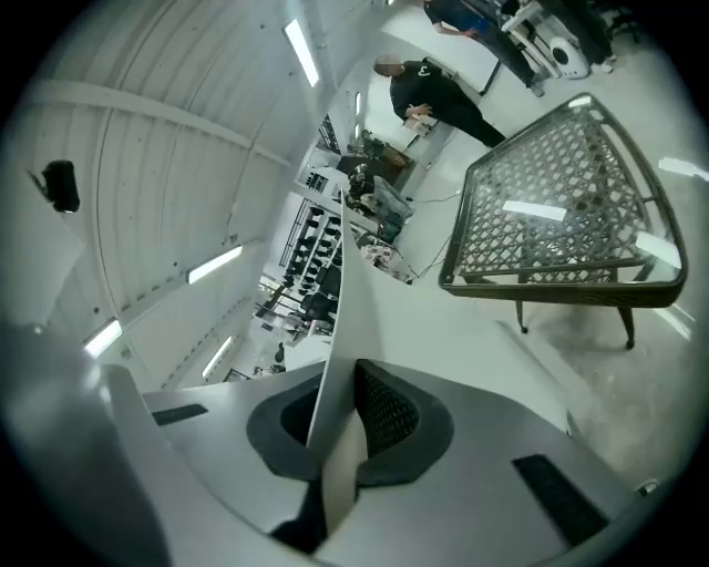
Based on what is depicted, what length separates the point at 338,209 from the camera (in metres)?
3.634

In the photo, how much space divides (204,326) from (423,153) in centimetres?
621.9

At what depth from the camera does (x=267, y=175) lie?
109.62 inches

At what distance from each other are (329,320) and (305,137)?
389.7cm

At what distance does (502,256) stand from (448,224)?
172.8 centimetres

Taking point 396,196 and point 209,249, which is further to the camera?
point 396,196

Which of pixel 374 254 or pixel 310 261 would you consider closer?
pixel 374 254

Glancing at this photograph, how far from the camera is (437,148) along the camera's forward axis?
10.126ft

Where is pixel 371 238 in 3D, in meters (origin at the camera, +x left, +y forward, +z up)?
(-0.299, 3.236, 0.766)

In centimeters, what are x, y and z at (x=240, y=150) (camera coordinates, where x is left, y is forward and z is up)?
(163.7, 174.5, 180.8)

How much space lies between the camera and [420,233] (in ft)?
8.024

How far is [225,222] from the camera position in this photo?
7.575 feet

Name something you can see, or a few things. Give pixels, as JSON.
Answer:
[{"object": "tablecloth", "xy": [352, 310]}, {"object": "table", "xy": [558, 216]}]

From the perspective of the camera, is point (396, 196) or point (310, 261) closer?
point (396, 196)

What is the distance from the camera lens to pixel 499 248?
36.6 cm

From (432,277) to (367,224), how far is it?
245.9 cm

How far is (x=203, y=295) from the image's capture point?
244.4cm

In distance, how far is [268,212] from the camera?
3.677 m
